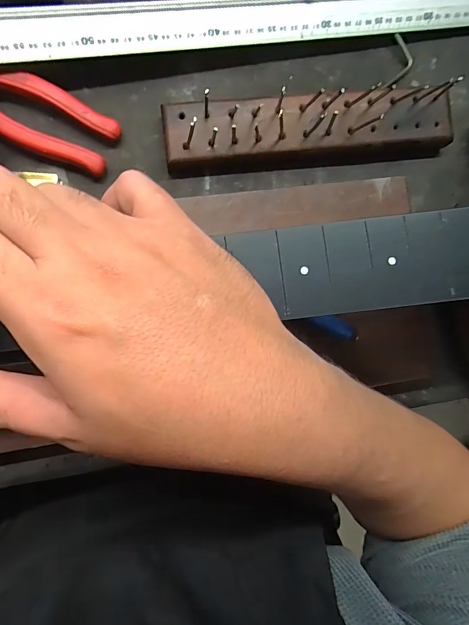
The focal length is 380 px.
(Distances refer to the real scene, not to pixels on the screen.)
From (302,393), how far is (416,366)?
221mm

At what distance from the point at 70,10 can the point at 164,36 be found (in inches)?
2.79

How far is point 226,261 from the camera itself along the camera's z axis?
0.557 ft

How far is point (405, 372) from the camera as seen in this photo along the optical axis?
336 millimetres

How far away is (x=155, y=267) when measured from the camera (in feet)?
0.49

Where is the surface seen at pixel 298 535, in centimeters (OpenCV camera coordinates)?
(4.1, 14.4, 24.3)

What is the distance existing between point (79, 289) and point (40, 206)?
0.04m

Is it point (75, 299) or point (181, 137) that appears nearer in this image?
point (75, 299)

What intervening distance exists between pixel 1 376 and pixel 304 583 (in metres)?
0.19

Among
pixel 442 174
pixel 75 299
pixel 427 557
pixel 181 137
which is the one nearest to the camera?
pixel 75 299

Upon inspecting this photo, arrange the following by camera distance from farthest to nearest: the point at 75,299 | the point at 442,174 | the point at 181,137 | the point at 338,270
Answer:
1. the point at 442,174
2. the point at 181,137
3. the point at 338,270
4. the point at 75,299

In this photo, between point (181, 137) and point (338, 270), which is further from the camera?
point (181, 137)

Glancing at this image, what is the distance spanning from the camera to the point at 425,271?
0.687 ft

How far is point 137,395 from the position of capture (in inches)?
5.36

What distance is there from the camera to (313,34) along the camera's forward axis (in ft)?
1.07

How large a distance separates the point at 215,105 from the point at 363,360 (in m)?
0.25

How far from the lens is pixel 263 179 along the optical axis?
0.33 meters

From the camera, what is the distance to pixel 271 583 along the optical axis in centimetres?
21.5

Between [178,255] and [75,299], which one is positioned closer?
[75,299]

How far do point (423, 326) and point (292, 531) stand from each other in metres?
0.20

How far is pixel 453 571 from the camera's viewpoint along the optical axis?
0.732 feet

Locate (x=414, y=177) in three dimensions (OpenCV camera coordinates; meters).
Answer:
(0.168, -0.127, 0.352)

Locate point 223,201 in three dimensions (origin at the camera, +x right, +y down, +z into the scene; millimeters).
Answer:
(-9, -88, 300)
